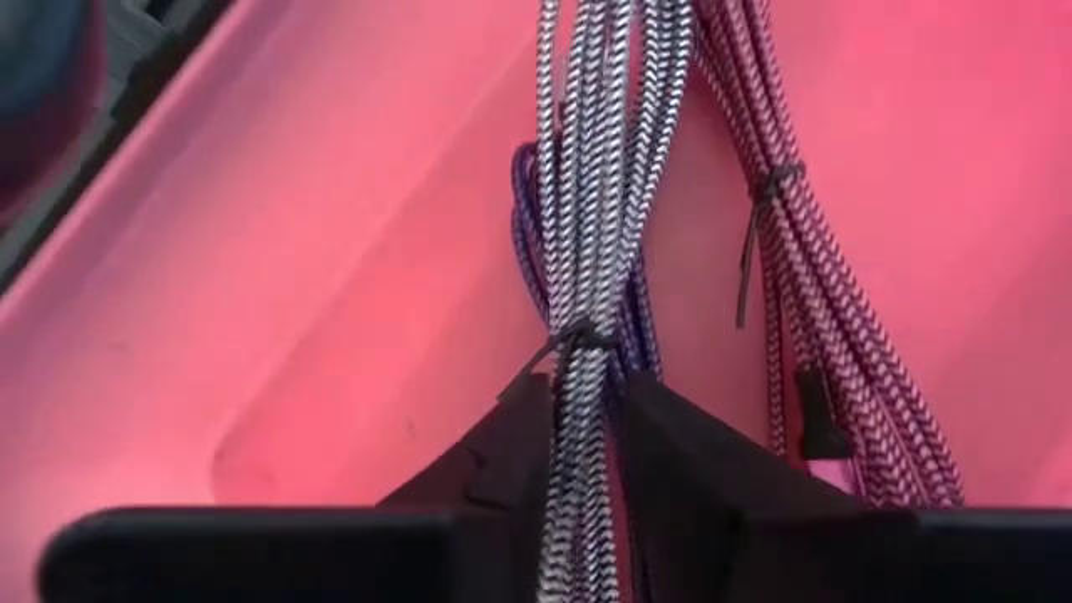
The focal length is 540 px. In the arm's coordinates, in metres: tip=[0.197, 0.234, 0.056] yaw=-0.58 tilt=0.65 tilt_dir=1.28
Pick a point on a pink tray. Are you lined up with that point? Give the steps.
Pink tray: pixel (359, 307)
Spot straight below the gripper: (590, 400)
Error right in the picture ~ -0.056 m
Error up in the picture ~ 0.024 m
Picture right, in the arm's axes = (cos(yaw), sin(yaw)) = (cos(-0.58), sin(-0.58)) = (0.836, -0.548)
Picture up, in the arm's axes = (-sin(yaw), cos(yaw)) = (0.548, 0.836)
Move = error right * picture right + error up * picture up = -0.056 * (0.836, -0.548) + 0.024 * (0.548, 0.836) = (-0.034, 0.051) m
Target = tip + move = (0.197, 0.234) + (-0.034, 0.051) = (0.163, 0.285) m
Distance to move = sqrt((-0.034)**2 + 0.051**2) = 0.061 m
Lined up (within 0.02 m)? 0.061 >= 0.02, so no
